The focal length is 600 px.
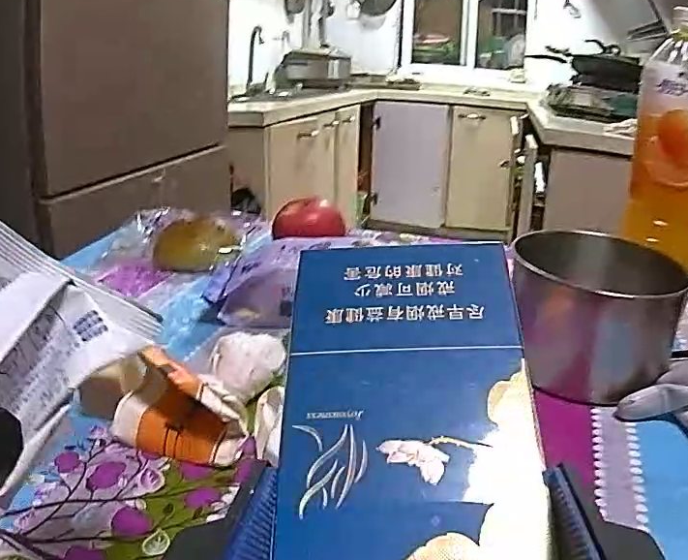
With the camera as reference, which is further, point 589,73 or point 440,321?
point 589,73

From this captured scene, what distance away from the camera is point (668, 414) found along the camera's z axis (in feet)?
1.219

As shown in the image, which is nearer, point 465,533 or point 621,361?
point 465,533

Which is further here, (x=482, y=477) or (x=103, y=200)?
(x=103, y=200)

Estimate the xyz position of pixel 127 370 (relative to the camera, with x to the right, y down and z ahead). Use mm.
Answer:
(-142, 56, 365)

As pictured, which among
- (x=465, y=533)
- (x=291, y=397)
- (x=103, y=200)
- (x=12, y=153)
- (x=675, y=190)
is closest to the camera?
(x=465, y=533)

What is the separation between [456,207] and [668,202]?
8.900 feet

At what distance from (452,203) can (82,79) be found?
2498 mm

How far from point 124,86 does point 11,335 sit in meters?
0.929

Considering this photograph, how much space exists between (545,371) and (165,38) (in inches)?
38.34

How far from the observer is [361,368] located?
0.132m

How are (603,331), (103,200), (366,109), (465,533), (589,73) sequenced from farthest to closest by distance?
(366,109)
(589,73)
(103,200)
(603,331)
(465,533)

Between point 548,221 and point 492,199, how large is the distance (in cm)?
150.5

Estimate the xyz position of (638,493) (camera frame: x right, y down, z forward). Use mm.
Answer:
(171, 125, 301)

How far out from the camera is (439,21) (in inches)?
132.70

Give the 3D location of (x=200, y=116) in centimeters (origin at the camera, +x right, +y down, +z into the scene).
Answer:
(-31.1, -35.0, 121.8)

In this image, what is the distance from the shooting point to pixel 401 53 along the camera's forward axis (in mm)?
3437

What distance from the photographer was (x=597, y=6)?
2927 mm

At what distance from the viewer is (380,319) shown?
0.141 metres

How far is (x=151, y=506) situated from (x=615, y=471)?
27.5cm

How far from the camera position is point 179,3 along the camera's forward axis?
1.058m

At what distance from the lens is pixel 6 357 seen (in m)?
0.164

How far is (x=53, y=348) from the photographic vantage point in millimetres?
179
